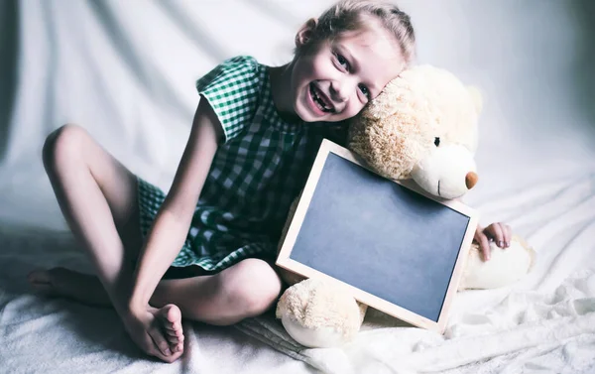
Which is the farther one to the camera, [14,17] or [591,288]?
[14,17]

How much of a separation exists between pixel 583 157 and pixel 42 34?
1543mm

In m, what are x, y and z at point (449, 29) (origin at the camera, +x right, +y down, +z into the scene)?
(0.46, -0.48, 1.88)

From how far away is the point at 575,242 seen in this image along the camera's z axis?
134 cm

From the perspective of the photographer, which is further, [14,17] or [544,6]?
[544,6]

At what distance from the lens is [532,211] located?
4.91ft

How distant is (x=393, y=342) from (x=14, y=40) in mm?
1166

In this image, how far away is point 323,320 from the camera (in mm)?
906

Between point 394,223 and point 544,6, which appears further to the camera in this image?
point 544,6

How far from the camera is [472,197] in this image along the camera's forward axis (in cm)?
158

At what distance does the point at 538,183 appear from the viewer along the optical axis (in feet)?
5.53

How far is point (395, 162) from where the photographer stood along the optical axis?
38.7 inches

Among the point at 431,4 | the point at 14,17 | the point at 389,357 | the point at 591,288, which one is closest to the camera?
the point at 389,357

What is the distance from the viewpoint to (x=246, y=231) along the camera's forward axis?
1.14 meters

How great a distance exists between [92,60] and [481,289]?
109 cm

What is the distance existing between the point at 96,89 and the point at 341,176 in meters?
0.86

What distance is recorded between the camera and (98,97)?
1.61 metres

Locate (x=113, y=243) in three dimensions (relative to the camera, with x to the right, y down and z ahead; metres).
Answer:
(-0.30, 0.09, 1.01)

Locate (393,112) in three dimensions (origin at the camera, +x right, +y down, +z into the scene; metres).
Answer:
(0.15, -0.11, 0.96)

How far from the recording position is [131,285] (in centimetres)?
96

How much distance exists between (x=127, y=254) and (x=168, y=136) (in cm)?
66

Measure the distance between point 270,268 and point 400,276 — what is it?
0.22m

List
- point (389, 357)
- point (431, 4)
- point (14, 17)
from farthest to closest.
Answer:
point (431, 4)
point (14, 17)
point (389, 357)
